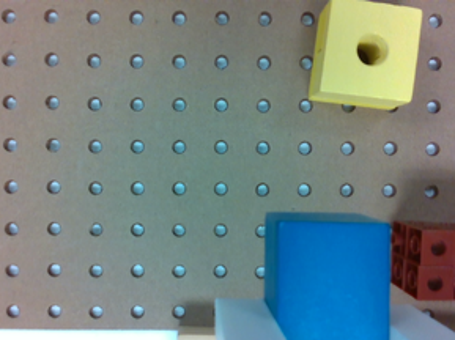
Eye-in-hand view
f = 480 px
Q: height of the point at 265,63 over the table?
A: Its height is 0.0 cm.
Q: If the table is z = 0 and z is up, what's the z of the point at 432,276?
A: Its height is 3.4 cm.
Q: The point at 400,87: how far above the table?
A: Its height is 3.0 cm.
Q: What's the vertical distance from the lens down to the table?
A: It's 29.2 cm up.
